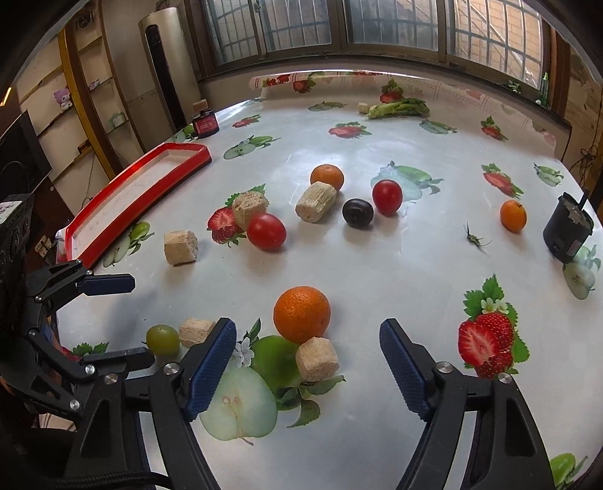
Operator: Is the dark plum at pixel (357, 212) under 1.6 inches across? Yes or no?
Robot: Yes
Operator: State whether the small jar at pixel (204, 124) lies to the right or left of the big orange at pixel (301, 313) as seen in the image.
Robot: Left
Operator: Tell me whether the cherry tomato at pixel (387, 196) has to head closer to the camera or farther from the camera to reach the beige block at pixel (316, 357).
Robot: Closer
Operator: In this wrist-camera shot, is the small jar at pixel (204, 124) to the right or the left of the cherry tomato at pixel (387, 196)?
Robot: Left
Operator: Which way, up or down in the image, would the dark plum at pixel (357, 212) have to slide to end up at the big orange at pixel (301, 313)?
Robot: Down
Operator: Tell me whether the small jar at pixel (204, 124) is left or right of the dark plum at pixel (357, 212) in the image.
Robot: Left
